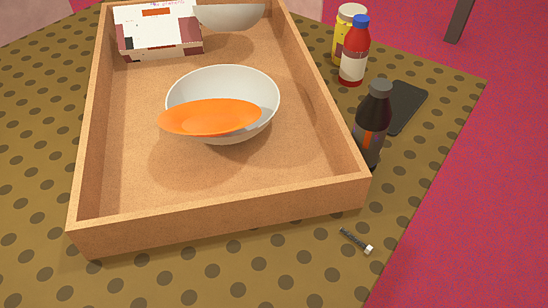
What's the distance between the box at [158, 30] and the point at [115, 79]?
Options: 133 mm | 68 mm
Answer:
133 mm
What's the distance from my viewpoint to the box at [158, 30]?
Options: 1597 mm | 384 mm | 784 mm | 189 mm
Answer:
784 mm
Which would the camera see as farther away: the bolt at [356, 241] or the bowl at [229, 16]?
Options: the bowl | the bolt
Answer:
the bowl
How much farther from the viewer is the point at [466, 79] than the point at [127, 235]?
Options: 298 mm | 142 mm | 206 mm | 98 mm
Answer:
298 mm
